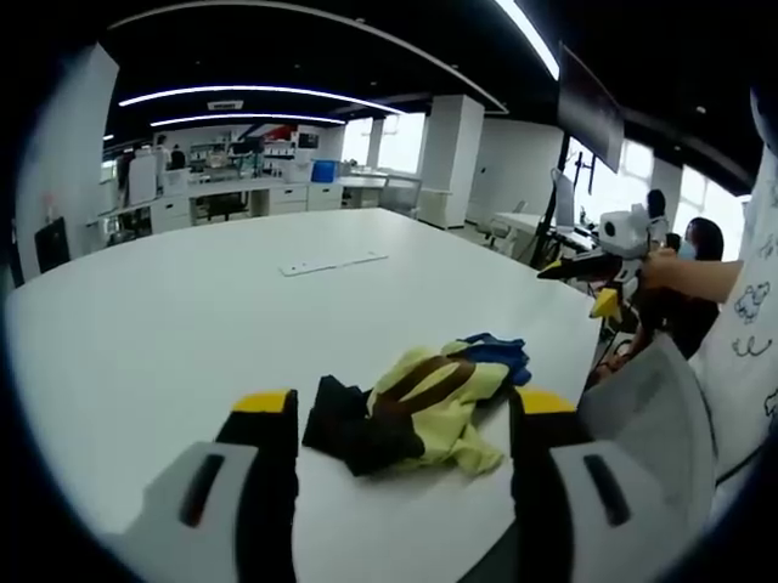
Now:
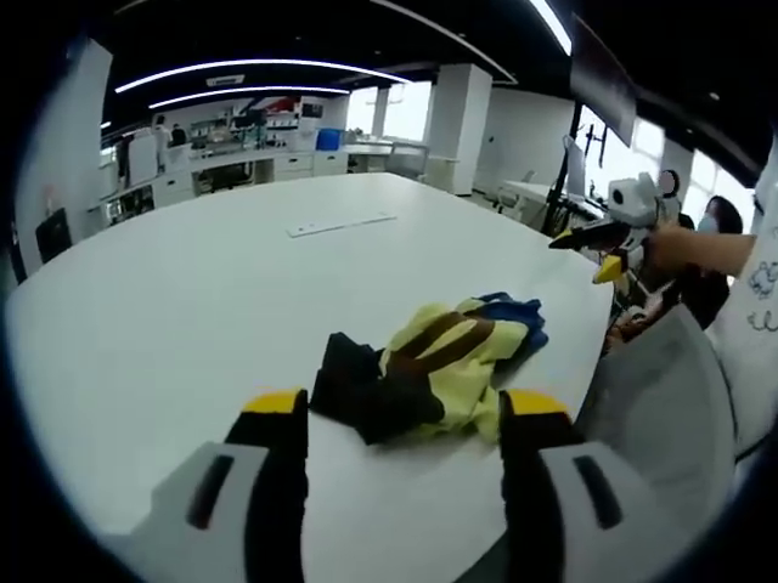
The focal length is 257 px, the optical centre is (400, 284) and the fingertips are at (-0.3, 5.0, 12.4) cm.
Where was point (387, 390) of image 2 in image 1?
[373, 428]
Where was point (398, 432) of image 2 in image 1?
[383, 466]
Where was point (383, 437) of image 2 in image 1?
[370, 470]
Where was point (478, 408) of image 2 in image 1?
[457, 445]
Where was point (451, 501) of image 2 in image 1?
[434, 525]
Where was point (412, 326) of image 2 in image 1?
[397, 369]
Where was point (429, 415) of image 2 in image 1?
[411, 451]
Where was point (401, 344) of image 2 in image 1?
[387, 386]
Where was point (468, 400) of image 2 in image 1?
[448, 438]
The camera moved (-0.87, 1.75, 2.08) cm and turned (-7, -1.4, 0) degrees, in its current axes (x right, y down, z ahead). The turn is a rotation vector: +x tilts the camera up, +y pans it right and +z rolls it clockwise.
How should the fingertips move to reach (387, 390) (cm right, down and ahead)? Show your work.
Same point in image 1: (373, 428)
Lens distortion: too large to triangulate
Depth by eye ≈ 20.2 cm
Right of the camera ≈ -1.1 cm
Down from the camera ≈ 8.9 cm
Offset = (right, down, depth) - fingertips = (-1.1, 8.9, 20.2) - (-0.3, 5.0, 12.4) = (-0.8, 3.9, 7.8) cm
If I closed now, would that point be between the fingertips? no
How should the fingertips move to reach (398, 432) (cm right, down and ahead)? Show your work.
Same point in image 1: (383, 466)
Lens distortion: too large to triangulate
Depth by eye ≈ 18.0 cm
Right of the camera ≈ -0.2 cm
Down from the camera ≈ 11.9 cm
Offset = (right, down, depth) - fingertips = (-0.2, 11.9, 18.0) - (-0.3, 5.0, 12.4) = (0.1, 6.9, 5.6) cm
If I closed now, would that point be between the fingertips? no
